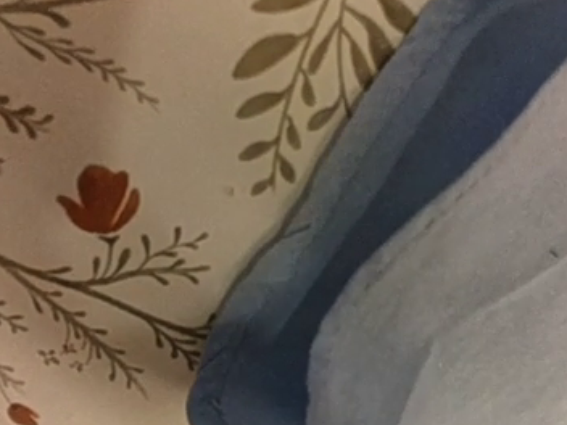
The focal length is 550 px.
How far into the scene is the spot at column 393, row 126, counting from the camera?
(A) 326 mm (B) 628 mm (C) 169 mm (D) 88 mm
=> D
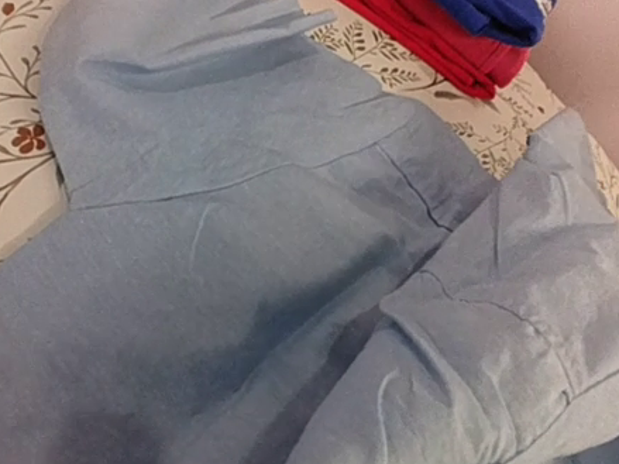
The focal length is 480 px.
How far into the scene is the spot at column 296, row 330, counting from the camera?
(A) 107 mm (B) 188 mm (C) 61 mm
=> B
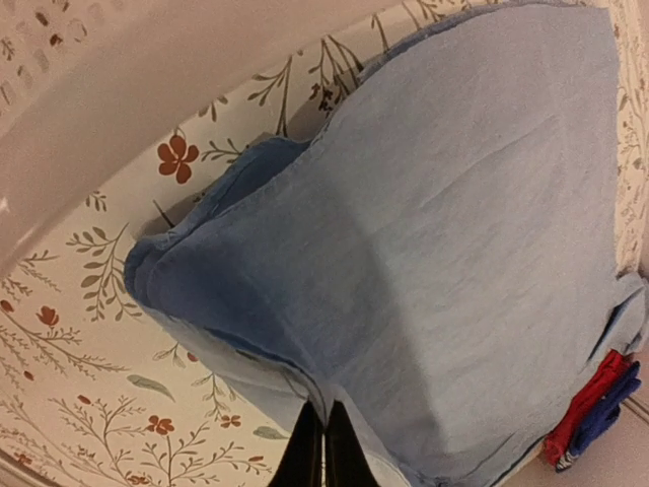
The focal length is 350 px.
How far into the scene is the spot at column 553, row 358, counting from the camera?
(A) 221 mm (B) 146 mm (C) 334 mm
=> C
